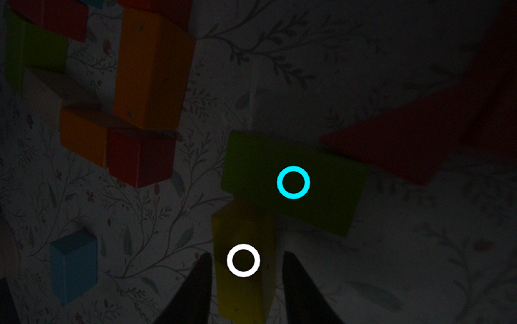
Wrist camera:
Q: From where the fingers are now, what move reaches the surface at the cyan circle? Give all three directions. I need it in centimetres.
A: right: 1.8 cm, up: 4.4 cm, forward: 0.3 cm
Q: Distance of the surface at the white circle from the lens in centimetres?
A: roughly 9.2 cm
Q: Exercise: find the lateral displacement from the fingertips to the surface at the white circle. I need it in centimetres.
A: left: 0.4 cm
